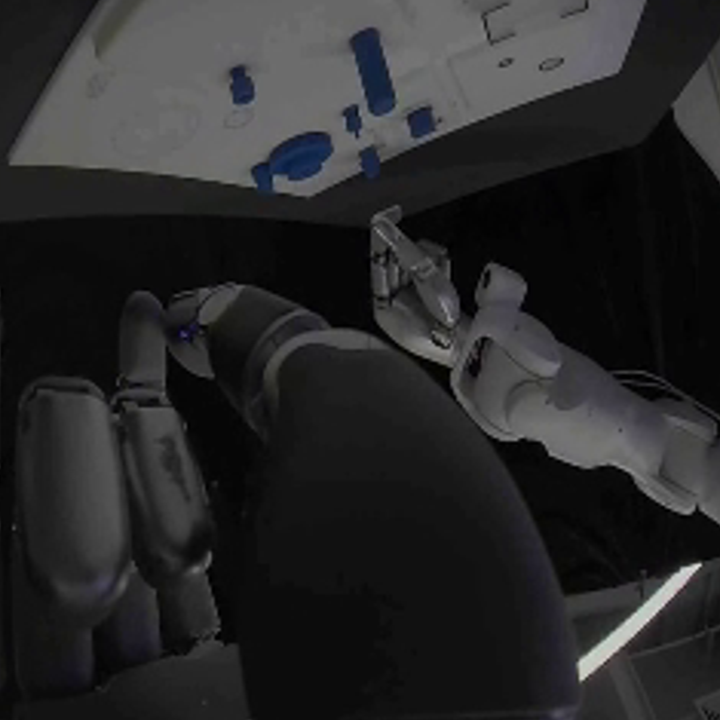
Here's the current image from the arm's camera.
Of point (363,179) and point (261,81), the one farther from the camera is point (363,179).
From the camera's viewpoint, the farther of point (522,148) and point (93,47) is point (522,148).
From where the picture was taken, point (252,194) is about 47.5 centimetres away.
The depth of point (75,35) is 14.5 centimetres.
